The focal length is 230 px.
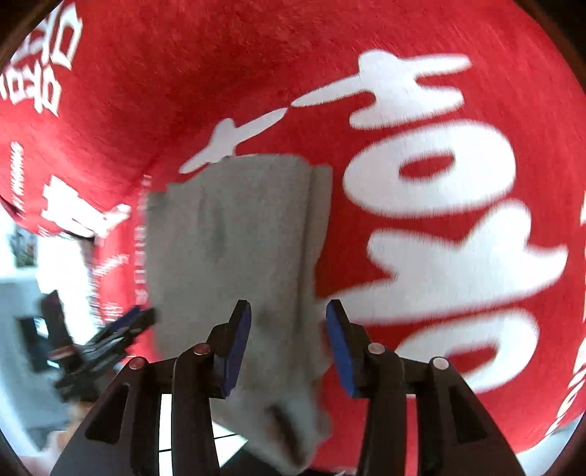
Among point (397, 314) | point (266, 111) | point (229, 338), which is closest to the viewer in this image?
point (229, 338)

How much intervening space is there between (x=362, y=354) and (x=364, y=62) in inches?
9.23

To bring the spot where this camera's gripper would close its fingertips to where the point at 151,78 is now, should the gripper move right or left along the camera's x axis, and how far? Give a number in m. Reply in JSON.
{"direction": "left", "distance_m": 0.164}

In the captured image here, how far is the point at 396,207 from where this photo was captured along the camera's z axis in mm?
138

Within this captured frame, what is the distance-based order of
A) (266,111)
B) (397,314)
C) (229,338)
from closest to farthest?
(229,338)
(397,314)
(266,111)

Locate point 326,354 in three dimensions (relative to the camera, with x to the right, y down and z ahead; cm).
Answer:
(2.9, 7.8, 15.6)

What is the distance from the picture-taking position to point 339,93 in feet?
0.54

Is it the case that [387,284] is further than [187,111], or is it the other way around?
[187,111]

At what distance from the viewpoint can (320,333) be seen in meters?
0.16

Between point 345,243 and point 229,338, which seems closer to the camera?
point 229,338

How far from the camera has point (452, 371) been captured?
0.06 meters

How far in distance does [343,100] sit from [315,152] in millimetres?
58

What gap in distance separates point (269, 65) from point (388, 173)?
0.675 ft

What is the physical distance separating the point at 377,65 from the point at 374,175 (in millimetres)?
118

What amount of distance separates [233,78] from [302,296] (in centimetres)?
27.6

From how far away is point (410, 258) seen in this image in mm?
131

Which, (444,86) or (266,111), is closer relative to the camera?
(444,86)

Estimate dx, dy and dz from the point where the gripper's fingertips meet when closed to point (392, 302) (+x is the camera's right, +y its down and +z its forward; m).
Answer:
(0.067, -0.002, 0.006)

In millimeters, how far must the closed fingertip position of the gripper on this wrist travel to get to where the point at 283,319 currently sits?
34

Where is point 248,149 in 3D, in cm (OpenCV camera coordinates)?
(-4.1, -10.5, 21.6)

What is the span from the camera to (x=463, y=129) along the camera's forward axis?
0.358 ft

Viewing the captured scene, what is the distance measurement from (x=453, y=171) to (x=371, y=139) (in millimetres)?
66

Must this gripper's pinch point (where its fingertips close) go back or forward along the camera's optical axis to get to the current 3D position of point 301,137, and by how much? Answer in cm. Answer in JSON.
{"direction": "forward", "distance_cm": 5.3}

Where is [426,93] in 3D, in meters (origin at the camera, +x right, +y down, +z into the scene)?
(0.111, -0.126, 0.123)

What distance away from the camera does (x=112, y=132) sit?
0.23 meters

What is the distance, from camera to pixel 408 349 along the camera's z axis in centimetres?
12.7

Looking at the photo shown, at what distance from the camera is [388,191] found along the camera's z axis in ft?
0.46
